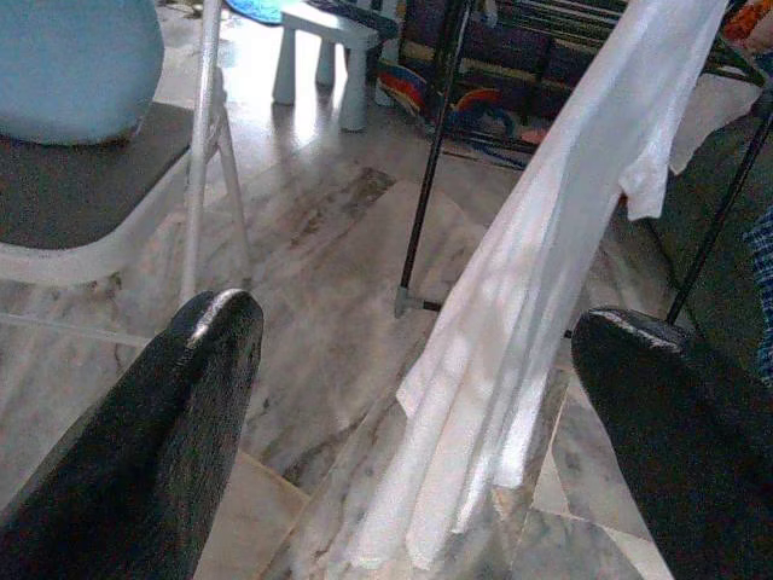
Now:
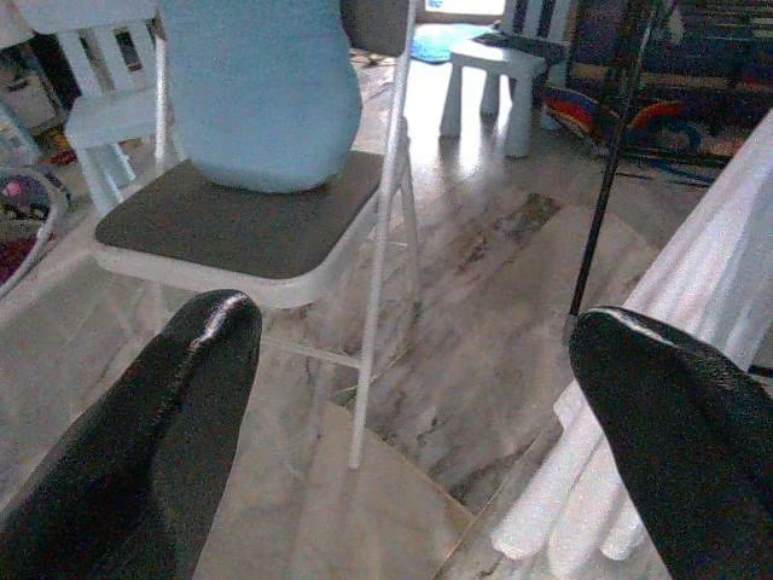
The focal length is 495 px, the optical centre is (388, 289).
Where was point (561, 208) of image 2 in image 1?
[393, 183]
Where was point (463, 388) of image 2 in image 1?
[296, 366]
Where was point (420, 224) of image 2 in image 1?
[250, 194]
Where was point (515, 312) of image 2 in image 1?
[349, 286]
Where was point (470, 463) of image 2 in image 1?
[304, 442]
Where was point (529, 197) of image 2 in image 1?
[364, 171]
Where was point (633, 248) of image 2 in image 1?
[458, 223]
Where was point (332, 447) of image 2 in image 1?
hidden
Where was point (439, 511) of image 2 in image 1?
[271, 497]
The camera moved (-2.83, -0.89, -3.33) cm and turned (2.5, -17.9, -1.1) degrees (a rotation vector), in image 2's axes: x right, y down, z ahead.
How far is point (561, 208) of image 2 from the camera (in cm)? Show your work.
Same point in image 1: (393, 183)
Lens distortion: small
Corrected for the turn = (393, 183) rotated by (-2.5, 17.9, 1.1) degrees = (555, 202)
Shift in x = 555 − 561 = -6 px, too small to triangulate
Estimated depth ≈ 126.9 cm
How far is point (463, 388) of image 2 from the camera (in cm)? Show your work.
Same point in image 1: (296, 366)
Lens distortion: small
Corrected for the turn = (296, 366) rotated by (-2.5, 17.9, 1.1) degrees = (450, 387)
Shift in x = 450 − 463 = -13 px
Pixels from centre = 450 − 388 = 62 px
Depth = (focal length × move right − pixels from centre × move ahead) ÷ shift = (495 × (-2.83) − 62 × (-3.33)) ÷ (-13) = (-1400.85 − (-206.46)) ÷ (-13) = -1194.39 ÷ (-13) = 91.9 cm
